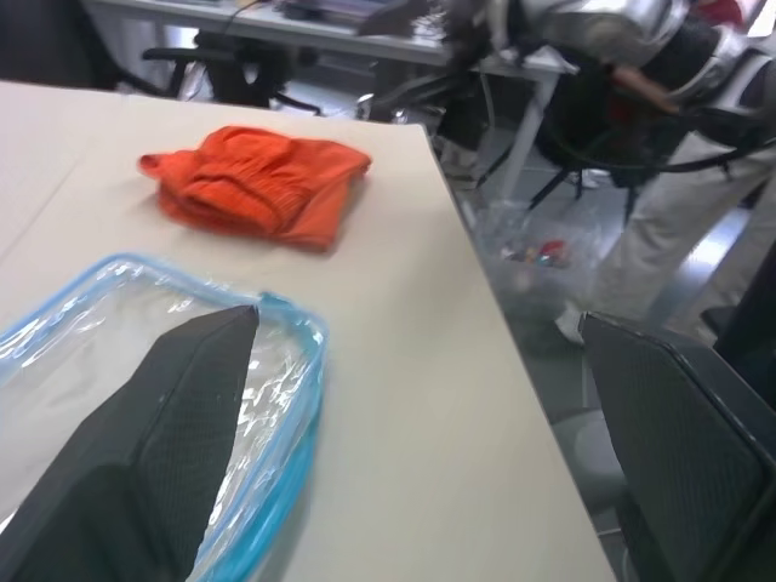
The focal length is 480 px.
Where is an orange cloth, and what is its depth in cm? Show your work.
Location: (255, 182)
Endpoints: (140, 161), (347, 200)
Apparent size = √((347 - 140)² + (200 - 161)²) = 211 px
Actual size ≈ 21.2 cm
Distance from the camera = focal length · actual size / apparent size = 480 · 21.2 / 211 = 48.2 cm
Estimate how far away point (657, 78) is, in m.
0.366
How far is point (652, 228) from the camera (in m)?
1.083
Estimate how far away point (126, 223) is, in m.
0.415
